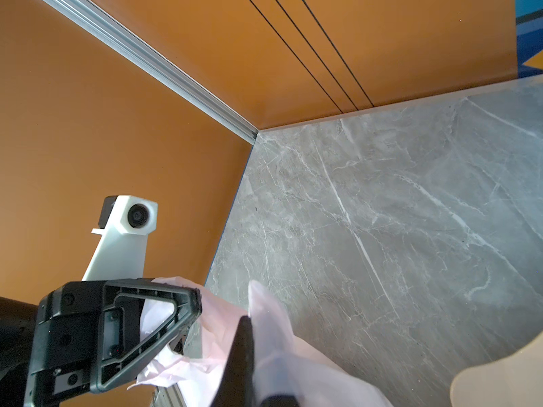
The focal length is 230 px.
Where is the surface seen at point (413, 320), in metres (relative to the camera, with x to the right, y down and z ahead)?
(0.186, 0.143, 0.317)

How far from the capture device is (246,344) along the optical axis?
7.7 centimetres

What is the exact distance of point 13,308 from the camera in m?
0.185

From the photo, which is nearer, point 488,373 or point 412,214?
point 488,373

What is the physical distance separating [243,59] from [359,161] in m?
0.316

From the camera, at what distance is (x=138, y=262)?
211 mm

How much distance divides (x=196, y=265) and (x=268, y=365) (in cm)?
71.0

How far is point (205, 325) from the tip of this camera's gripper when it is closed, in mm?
81

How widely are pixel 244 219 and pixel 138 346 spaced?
0.500 m

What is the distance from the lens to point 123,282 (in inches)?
6.62

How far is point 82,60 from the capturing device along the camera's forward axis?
485 mm

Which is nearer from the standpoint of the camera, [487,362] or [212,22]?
[487,362]

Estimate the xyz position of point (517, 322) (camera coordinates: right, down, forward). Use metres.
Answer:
(0.256, 0.115, 0.258)

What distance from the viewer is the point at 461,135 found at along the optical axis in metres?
0.347

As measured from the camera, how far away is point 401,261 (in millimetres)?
347

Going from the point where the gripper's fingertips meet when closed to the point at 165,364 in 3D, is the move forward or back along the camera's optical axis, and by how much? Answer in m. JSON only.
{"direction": "forward", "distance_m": 0.060}

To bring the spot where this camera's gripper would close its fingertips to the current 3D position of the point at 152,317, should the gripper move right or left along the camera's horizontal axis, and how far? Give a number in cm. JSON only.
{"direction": "left", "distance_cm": 8.0}

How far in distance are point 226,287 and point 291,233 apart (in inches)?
9.38

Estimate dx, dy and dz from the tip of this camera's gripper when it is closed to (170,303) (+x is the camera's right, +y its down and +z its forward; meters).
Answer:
(-0.062, 0.015, 0.057)

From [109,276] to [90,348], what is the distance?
2.12 inches

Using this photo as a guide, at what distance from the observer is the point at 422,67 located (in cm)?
37.2

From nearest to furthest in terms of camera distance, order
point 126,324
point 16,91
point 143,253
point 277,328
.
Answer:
1. point 277,328
2. point 126,324
3. point 143,253
4. point 16,91

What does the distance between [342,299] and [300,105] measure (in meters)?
0.424

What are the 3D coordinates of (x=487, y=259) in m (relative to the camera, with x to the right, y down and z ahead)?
(0.254, 0.061, 0.287)

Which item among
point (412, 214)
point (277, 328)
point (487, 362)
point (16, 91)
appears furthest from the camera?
point (16, 91)

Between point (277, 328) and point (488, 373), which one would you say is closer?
point (277, 328)

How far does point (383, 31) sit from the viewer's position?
0.336 meters
